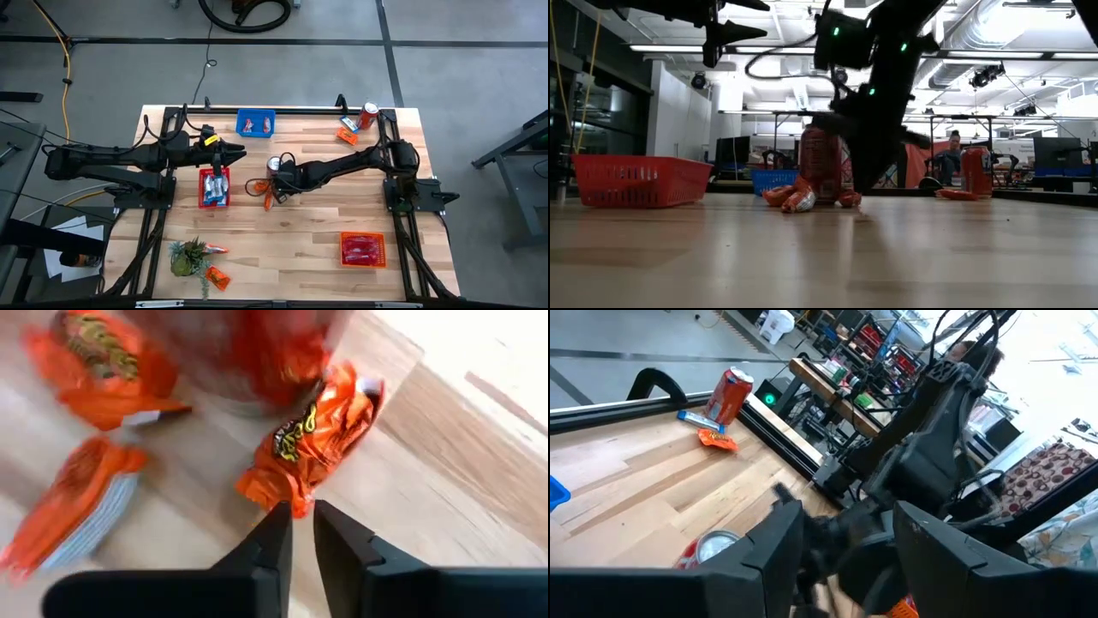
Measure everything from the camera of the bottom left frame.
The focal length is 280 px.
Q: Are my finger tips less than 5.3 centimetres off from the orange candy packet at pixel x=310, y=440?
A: Yes
